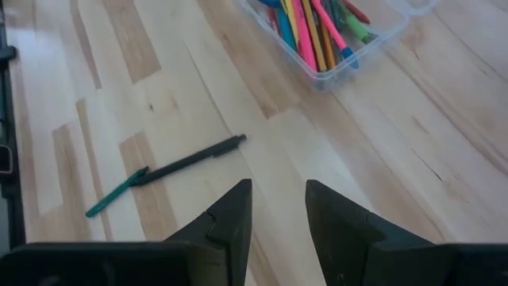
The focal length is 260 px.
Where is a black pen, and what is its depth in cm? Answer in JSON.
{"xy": [228, 145], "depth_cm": 29.3}
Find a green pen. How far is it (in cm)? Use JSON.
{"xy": [122, 187], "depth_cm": 30.0}
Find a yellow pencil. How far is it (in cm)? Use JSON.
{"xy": [320, 58], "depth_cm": 28.7}
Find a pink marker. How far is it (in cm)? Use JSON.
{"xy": [305, 44], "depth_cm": 28.8}
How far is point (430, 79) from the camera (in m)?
0.276
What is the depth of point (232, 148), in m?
0.292
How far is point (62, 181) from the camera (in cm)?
32.4
